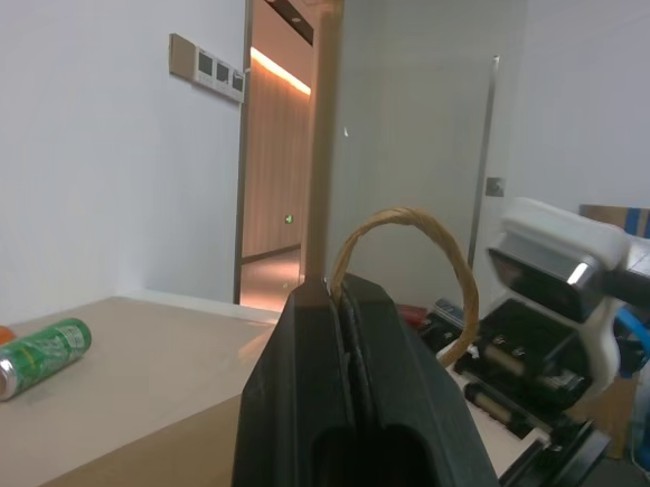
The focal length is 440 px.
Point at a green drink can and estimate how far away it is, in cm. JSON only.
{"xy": [2, 372], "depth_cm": 45.9}
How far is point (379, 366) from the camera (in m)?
0.063
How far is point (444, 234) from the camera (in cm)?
9.4
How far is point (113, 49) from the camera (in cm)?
83.7
